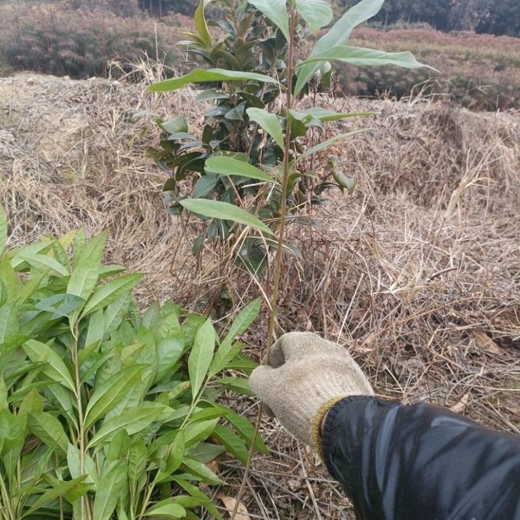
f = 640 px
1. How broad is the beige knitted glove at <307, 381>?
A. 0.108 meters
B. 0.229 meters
A
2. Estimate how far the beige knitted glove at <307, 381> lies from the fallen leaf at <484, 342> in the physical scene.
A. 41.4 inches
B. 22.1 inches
B
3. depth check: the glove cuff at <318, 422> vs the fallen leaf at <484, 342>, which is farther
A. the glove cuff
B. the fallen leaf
B
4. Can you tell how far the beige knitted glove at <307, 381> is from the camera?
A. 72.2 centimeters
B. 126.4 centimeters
A
